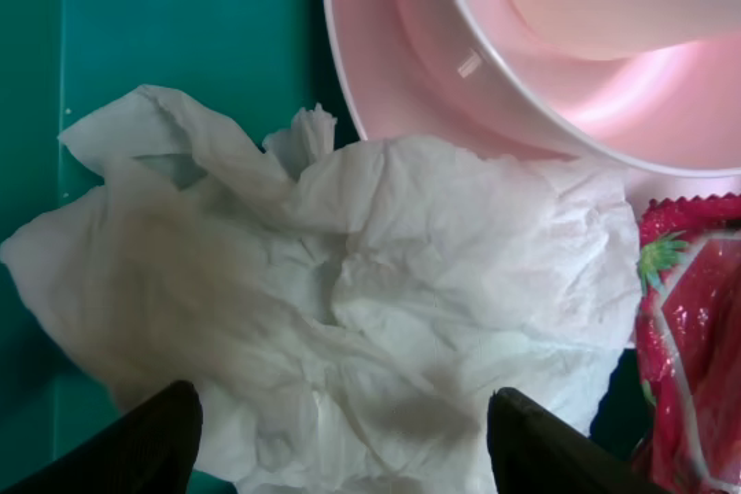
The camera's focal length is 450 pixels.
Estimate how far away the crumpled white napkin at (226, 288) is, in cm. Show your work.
Physical span ≈ 14.3 cm
Endpoints: (3, 243), (612, 368)
Span in pixels = √((612 - 3)² + (368 - 243)²) = 622 px
Depth = focal length · physical span / span in pixels = 450 · 14.3 / 622 = 10.3 cm
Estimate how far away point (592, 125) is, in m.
0.127
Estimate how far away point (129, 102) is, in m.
0.100
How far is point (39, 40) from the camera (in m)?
0.101
